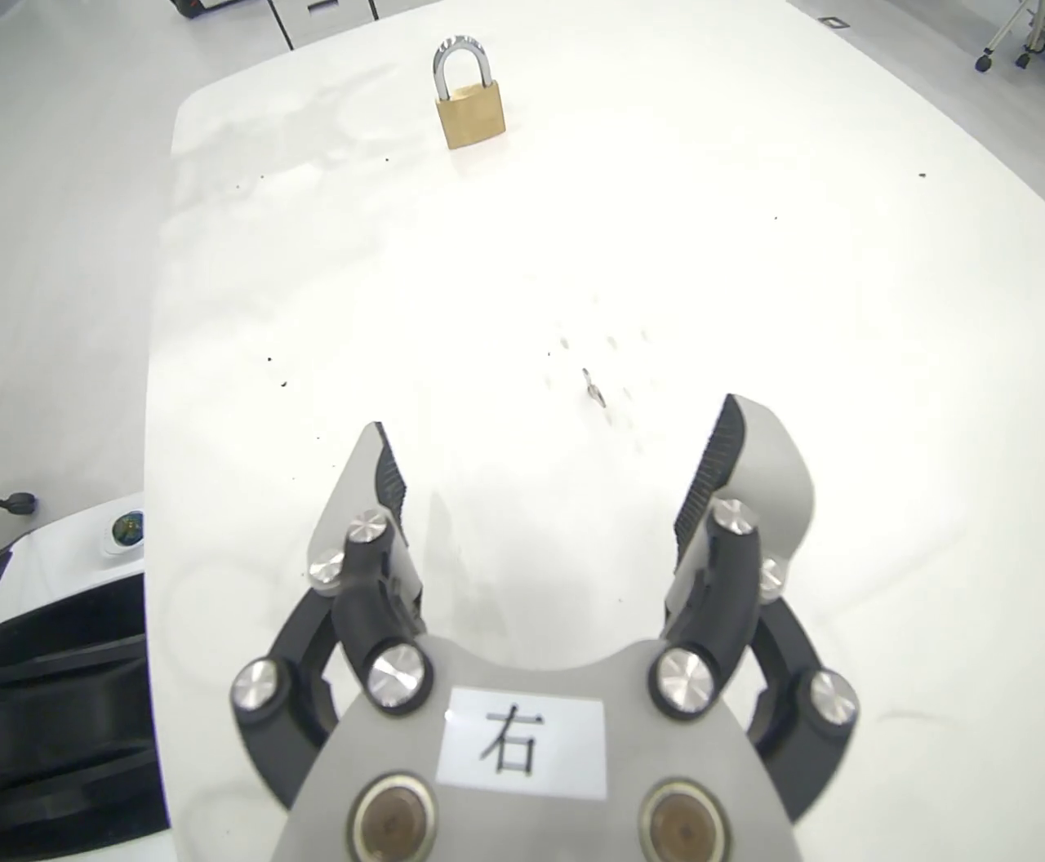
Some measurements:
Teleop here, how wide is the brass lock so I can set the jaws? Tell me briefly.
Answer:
The brass lock has a width of 4cm.
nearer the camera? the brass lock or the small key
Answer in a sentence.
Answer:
Between the small key and the brass lock, the nearer to the camera turns out to be the small key.
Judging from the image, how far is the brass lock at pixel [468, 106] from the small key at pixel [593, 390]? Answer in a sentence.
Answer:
Going straight from the brass lock to the small key covers 22cm.
